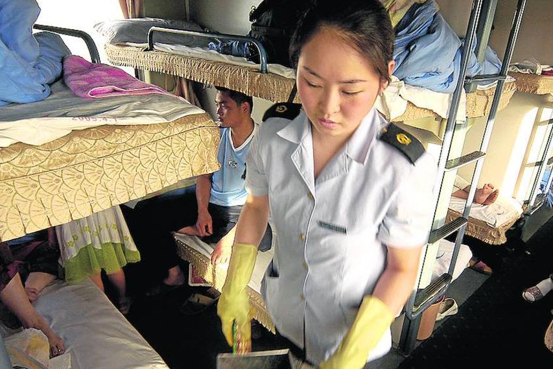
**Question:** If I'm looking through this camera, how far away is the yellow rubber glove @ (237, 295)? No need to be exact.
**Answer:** 43 in or so.

